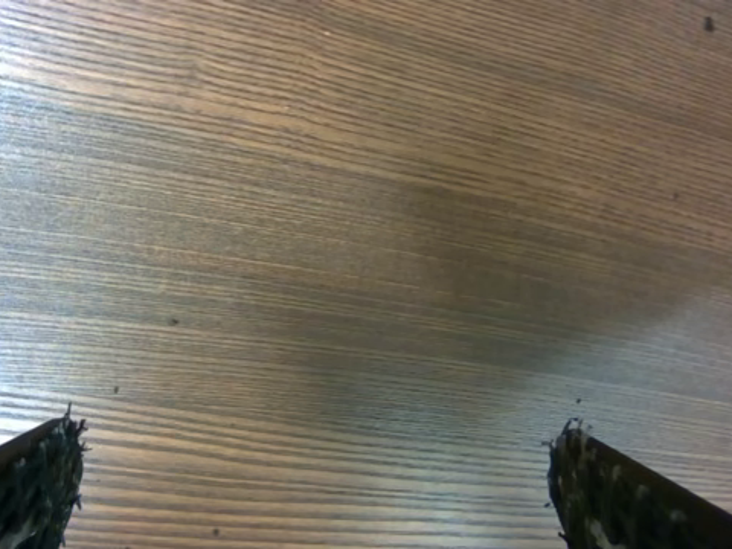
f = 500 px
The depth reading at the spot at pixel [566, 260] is 10 in.
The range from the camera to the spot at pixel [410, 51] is 8 in.
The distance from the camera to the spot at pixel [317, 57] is 8 in.
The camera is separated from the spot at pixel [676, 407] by 12 in.
